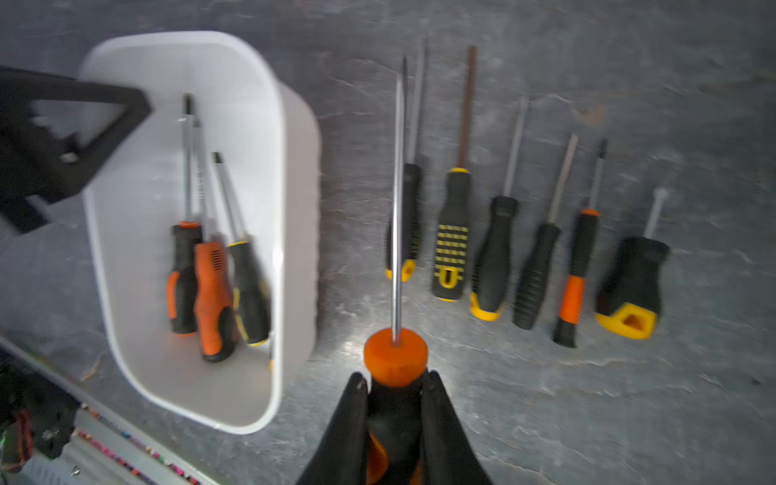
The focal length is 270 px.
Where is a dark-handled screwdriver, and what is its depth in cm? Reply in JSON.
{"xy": [586, 228], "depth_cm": 19.5}
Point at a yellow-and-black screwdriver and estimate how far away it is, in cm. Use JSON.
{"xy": [413, 174], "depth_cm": 21.3}
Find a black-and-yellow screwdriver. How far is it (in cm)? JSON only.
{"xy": [249, 304], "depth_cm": 23.1}
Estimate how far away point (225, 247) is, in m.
0.255
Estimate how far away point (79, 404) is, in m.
0.319
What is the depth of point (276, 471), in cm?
26.0
